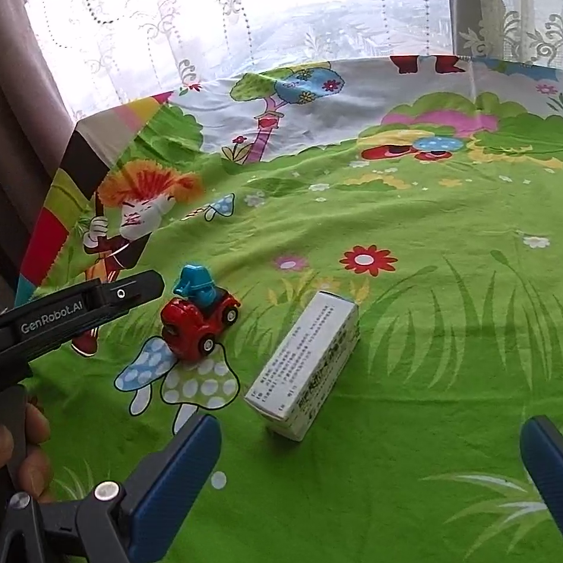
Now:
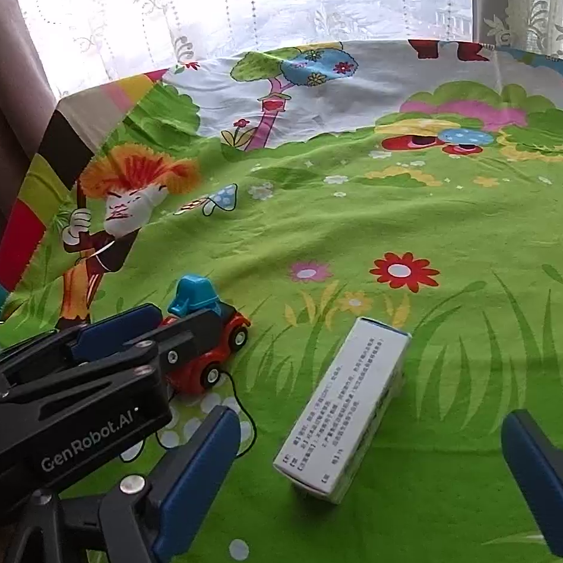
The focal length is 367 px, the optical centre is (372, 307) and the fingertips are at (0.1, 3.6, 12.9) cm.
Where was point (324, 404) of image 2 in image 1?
[286, 353]
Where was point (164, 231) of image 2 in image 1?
[172, 234]
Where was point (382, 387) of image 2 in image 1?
[330, 341]
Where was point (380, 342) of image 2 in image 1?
[332, 308]
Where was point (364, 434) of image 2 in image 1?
[316, 377]
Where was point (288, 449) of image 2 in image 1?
[256, 386]
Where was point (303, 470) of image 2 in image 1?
[266, 401]
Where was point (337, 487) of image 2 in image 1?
[291, 416]
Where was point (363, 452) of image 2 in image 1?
[320, 398]
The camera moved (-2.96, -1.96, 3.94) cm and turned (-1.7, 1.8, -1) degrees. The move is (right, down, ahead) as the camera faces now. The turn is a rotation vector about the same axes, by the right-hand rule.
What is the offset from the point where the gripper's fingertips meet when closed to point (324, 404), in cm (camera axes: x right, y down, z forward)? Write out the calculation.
Match in image 1: (286, 353)
Lens distortion: small
Corrected for the turn = (286, 353) rotated by (1.7, -1.8, 1) degrees = (273, 341)
Disparity in y = 341 - 404 = -63 px
Pixels from centre = 341 - 307 = 34 px
Depth = (focal length * move down - pixels from centre * move ahead) / disparity = (367 * (-1.96) - 34 * 3.94) / (-63) = (-719.32 - 133.96) / (-63) = -853.28 / (-63) = 13.5 cm
Right of the camera = (x - centre x) * depth / focal length = (324 - 372) * 13.5 / 367 = -1.8 cm
Down from the camera = (y - centre y) * depth / focal length = (404 - 307) * 13.5 / 367 = 3.6 cm
Offset = (right, down, depth) - fingertips = (-1.8, 3.6, 13.5) - (0.1, 3.6, 12.9) = (-1.9, 0.0, 0.6) cm
Would the fingertips close on that exact spot? maybe
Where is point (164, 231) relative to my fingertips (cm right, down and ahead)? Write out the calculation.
Match in image 1: (172, 234)
Lens distortion: too large to triangulate
Estimated depth ≈ 25.1 cm
Right of the camera ≈ -16.3 cm
Down from the camera ≈ -6.0 cm
Offset = (right, down, depth) - fingertips = (-16.3, -6.0, 25.1) - (0.1, 3.6, 12.9) = (-16.4, -9.6, 12.2) cm
Would the fingertips close on that exact spot? no
